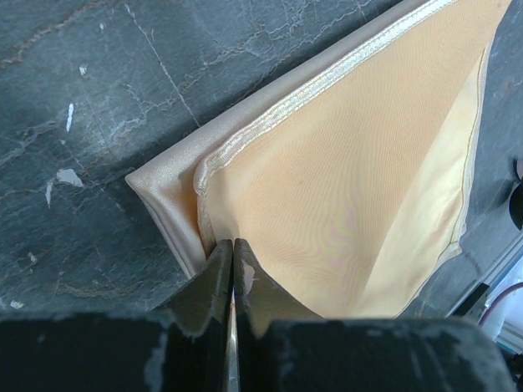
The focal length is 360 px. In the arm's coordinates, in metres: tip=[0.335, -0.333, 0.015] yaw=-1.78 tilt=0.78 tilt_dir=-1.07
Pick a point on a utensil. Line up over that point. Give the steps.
Utensil: pixel (521, 199)
Where the gripper would land: (226, 243)
Error right in the image ≈ 0.384 m
Error up in the image ≈ -0.077 m (as if seen from straight overhead; perspective puts the point's pixel above the landing spot)
Image right, in the arm's axes = (cos(yaw), sin(yaw)) = (cos(-1.78), sin(-1.78)) = (-0.208, -0.978)
Image up, in the arm's axes = (-sin(yaw), cos(yaw)) = (0.978, -0.208)
Move = error right × image right + error up × image up = 0.384 × (-0.208, -0.978) + (-0.077) × (0.978, -0.208) = (-0.155, -0.360) m
New position = tip + move = (0.335, -0.333) + (-0.155, -0.360) = (0.180, -0.693) m
Distance to move = √((-0.155)² + (-0.360)²) = 0.392 m
Lined up before the move (within 0.02 m)? 0.392 ≥ 0.02, so no
